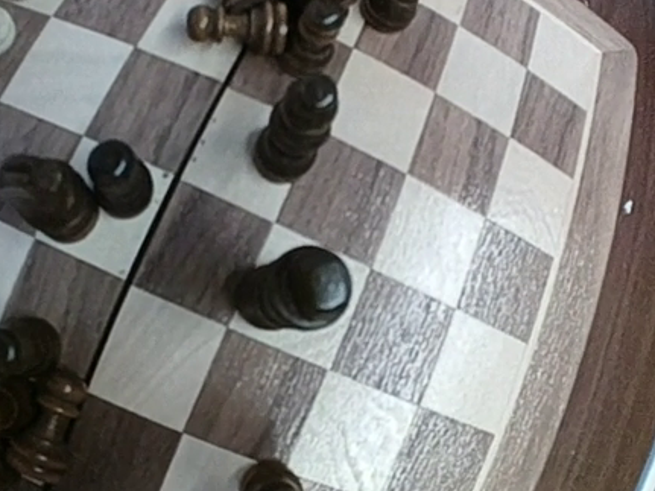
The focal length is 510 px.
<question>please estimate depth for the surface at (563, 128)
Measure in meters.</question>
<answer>0.170 m</answer>
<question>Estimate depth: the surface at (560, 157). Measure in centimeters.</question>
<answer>16.8 cm</answer>
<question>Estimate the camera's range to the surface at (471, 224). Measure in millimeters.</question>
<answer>154 mm</answer>
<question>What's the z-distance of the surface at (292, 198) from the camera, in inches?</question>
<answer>5.5 in</answer>
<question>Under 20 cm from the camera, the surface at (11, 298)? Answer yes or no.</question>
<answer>yes</answer>
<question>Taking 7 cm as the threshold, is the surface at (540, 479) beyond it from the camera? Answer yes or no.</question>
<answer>yes</answer>
